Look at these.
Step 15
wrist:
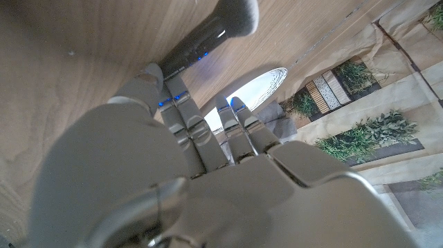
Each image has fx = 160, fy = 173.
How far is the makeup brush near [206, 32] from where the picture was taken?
That's 0.121 m.
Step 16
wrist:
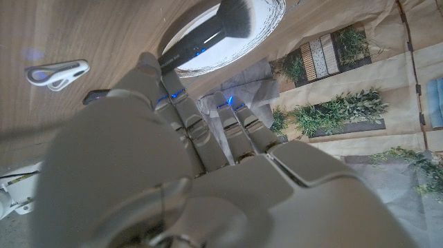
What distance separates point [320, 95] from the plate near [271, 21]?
Around 0.351 m, point to point.
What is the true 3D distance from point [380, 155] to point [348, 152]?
They're about 0.076 m apart.
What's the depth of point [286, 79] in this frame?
0.583 m from the camera.
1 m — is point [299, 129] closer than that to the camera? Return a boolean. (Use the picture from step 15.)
true
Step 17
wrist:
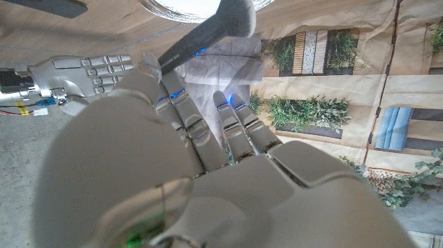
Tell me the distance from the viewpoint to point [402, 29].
About 0.406 m.
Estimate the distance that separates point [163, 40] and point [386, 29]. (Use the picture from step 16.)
Somewhere around 0.591 m.
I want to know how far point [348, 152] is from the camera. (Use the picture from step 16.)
About 0.531 m.
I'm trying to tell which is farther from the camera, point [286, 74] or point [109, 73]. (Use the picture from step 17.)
Point [286, 74] is the farther one.
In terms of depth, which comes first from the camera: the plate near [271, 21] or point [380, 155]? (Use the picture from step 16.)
It looks like the plate near [271, 21] is nearer.
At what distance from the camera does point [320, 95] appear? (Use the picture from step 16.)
0.541 m from the camera.
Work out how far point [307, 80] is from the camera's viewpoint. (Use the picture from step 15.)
The camera is 0.585 m from point [307, 80].
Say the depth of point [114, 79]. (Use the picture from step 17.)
Estimated at 0.417 m.
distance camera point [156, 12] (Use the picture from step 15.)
Close to 0.097 m.
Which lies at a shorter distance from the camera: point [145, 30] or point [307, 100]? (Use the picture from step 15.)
Point [145, 30] is in front.
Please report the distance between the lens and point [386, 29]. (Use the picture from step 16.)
The depth is 0.428 m.
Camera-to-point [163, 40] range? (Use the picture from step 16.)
0.247 m.
